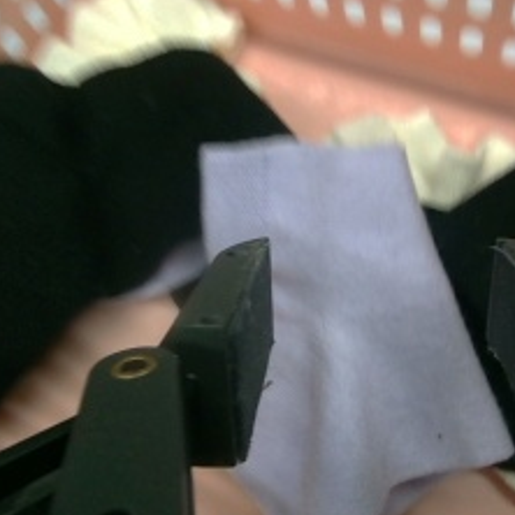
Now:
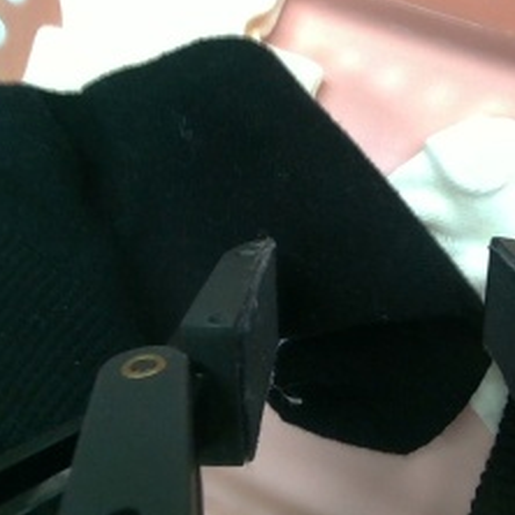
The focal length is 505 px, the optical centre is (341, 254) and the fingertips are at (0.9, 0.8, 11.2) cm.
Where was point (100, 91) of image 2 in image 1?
[94, 84]
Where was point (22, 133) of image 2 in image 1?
[25, 95]
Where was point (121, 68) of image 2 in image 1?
[113, 68]
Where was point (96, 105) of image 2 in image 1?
[88, 93]
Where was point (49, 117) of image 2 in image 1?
[50, 94]
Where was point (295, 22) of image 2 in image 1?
[249, 57]
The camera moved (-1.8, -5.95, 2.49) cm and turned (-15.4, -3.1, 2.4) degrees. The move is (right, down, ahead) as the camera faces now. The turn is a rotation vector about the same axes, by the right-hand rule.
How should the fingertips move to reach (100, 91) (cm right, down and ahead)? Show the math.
Same point in image 1: (94, 84)
Lens distortion: small
Without the rotation = (94, 84) rotated by (15.4, 3.1, -2.4) degrees = (86, -67)
Parallax in y = -67 - 91 = -158 px
Pixels from centre = -67 - 254 = -321 px
Depth = (focal length * move down - pixels from centre * move ahead) / parallax = (505 * (-5.95) - (-321) * 2.49) / (-158) = (-3004.75 - (-799.29)) / (-158) = -2205.46 / (-158) = 14.0 cm
Right of the camera = (x - centre x) * depth / focal length = (100 - 341) * 14.0 / 505 = -6.7 cm
Down from the camera = (y - centre y) * depth / focal length = (91 - 254) * 14.0 / 505 = -4.5 cm
Offset = (right, down, depth) - fingertips = (-6.7, -4.5, 14.0) - (0.9, 0.8, 11.2) = (-7.6, -5.3, 2.8) cm
Would closing now pinch that exact spot? no
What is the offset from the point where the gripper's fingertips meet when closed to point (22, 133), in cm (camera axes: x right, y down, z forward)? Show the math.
Same point in image 1: (25, 95)
Lens distortion: small
Without the rotation = (25, 95) rotated by (15.4, 3.1, -2.4) degrees = (15, -48)
Parallax in y = -48 - 133 = -181 px
Pixels from centre = -48 - 254 = -302 px
Depth = (focal length * move down - pixels from centre * move ahead) / parallax = (505 * (-5.95) - (-302) * 2.49) / (-181) = (-3004.75 - (-751.98)) / (-181) = -2252.77 / (-181) = 12.4 cm
Right of the camera = (x - centre x) * depth / focal length = (22 - 341) * 12.4 / 505 = -7.8 cm
Down from the camera = (y - centre y) * depth / focal length = (133 - 254) * 12.4 / 505 = -3.0 cm
Offset = (right, down, depth) - fingertips = (-7.8, -3.0, 12.4) - (0.9, 0.8, 11.2) = (-8.7, -3.8, 1.2) cm
Would closing now pinch that exact spot? no
